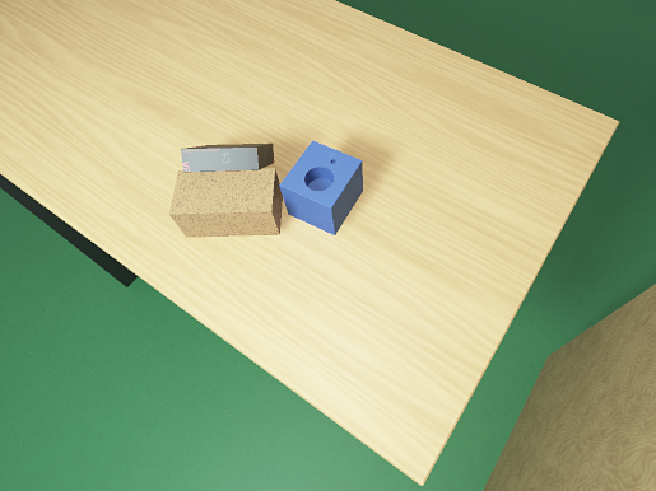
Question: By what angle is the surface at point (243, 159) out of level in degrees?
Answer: Approximately 43°.

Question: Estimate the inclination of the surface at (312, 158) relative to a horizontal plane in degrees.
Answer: Approximately 0°.

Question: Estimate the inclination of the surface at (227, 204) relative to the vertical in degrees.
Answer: Approximately 90°.

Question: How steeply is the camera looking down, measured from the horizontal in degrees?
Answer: Approximately 62°.

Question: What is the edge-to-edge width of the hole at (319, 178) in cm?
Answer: Approximately 3.5 cm.

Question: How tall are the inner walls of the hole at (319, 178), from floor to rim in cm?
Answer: Approximately 2.3 cm.

